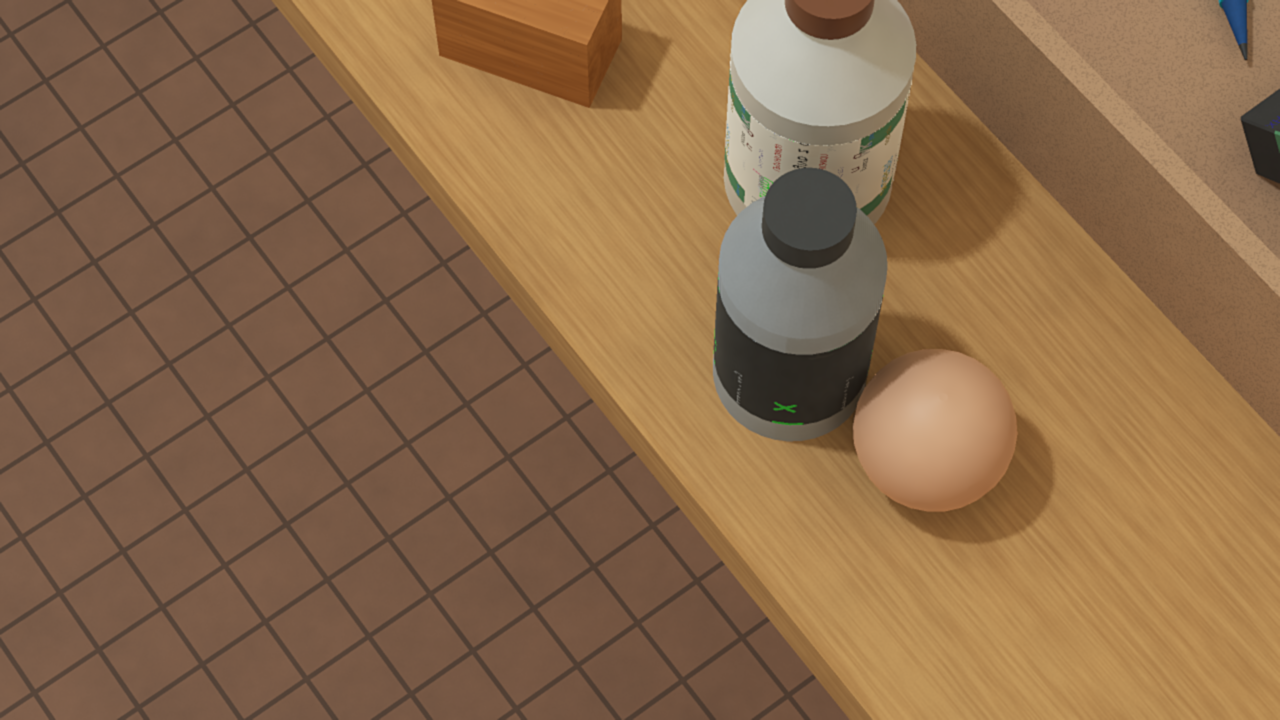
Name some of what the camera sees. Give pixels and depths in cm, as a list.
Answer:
- bottle (797, 307): 83.6 cm

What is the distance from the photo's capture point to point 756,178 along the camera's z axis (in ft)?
3.02

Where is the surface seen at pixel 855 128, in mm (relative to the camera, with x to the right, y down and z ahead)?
(74, -79, 874)

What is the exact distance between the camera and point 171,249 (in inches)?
75.96

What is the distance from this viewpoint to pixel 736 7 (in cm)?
99.8

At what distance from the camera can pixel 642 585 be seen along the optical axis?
5.962 ft

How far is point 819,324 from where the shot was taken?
84.0 centimetres

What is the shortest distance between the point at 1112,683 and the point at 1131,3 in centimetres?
27.5

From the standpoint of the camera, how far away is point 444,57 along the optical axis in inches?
38.92

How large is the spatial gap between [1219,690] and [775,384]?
7.33 inches

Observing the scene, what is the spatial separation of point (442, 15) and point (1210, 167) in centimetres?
29.5

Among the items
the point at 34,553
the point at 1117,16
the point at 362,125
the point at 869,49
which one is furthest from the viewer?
the point at 362,125

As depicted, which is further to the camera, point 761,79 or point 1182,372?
point 1182,372

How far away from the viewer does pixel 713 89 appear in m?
0.98

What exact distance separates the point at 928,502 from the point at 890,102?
138 mm

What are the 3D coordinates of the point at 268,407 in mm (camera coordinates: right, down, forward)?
(-272, 35, 1875)

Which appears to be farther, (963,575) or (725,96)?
(725,96)

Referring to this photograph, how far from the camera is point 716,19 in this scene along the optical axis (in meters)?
1.00
